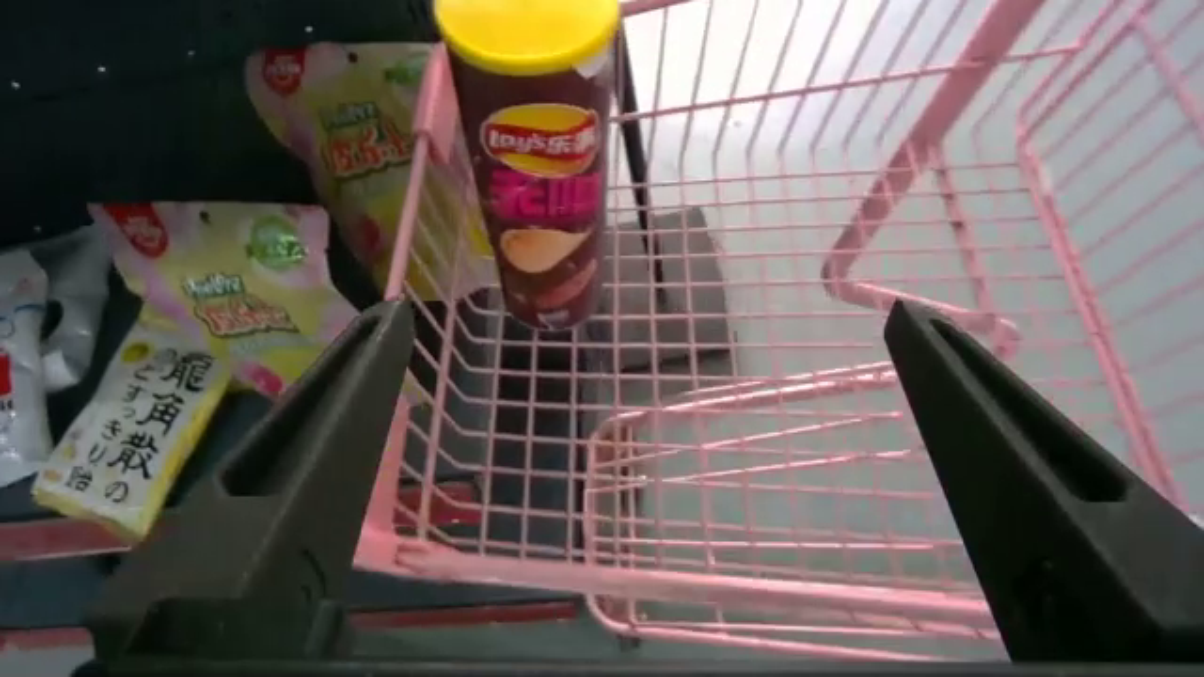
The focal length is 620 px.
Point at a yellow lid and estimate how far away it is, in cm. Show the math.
Pixel: (516, 36)
Edge pixels: (444, 37), (610, 37)
Size in pixels = 610 - 444 = 166 px
True size ≈ 6.3 cm
Depth = focal length × true size / size in pixels = 620 × 6.3 / 166 = 23.5 cm
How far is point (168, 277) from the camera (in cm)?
40.6
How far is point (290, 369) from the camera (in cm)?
45.0
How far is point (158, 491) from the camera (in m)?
0.49
